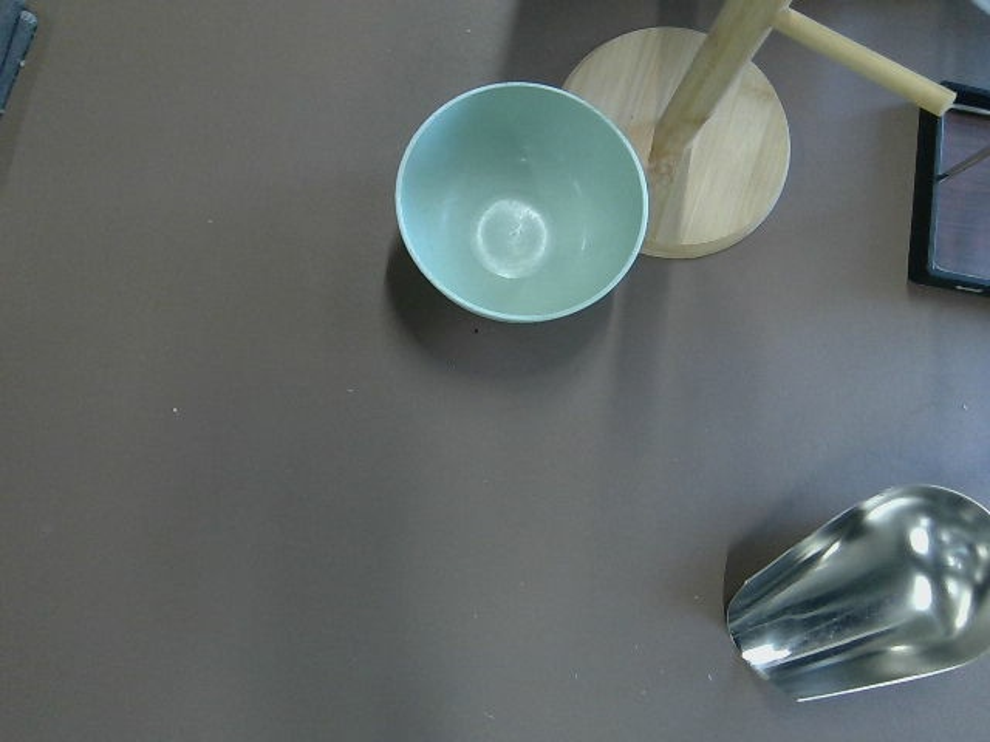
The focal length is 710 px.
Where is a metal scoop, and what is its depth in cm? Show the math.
Location: (877, 602)
Edges: (845, 511), (884, 683)
Size in pixels = sqrt((884 - 845)^2 + (683 - 511)^2) = 176 px
True size: about 9.2 cm
Depth = focal length * true size / size in pixels = 710 * 9.2 / 176 = 37.1 cm
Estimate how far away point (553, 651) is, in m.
0.395
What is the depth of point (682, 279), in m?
0.438
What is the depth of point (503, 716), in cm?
38.8
